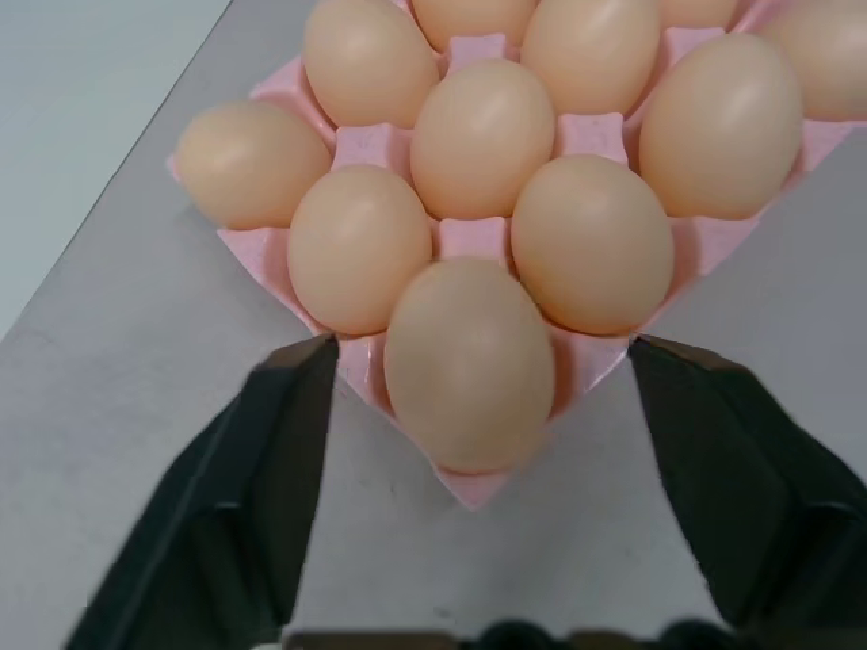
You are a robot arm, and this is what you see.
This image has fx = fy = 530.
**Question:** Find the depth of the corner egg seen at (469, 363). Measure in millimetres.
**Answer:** I'd estimate 102 millimetres.

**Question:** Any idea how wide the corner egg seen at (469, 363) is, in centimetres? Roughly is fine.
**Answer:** I'd say 4 centimetres.

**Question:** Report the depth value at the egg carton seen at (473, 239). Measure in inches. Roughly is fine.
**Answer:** 5 inches or so.

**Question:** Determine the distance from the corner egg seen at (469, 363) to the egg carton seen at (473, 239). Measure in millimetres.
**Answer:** That's roughly 42 millimetres.

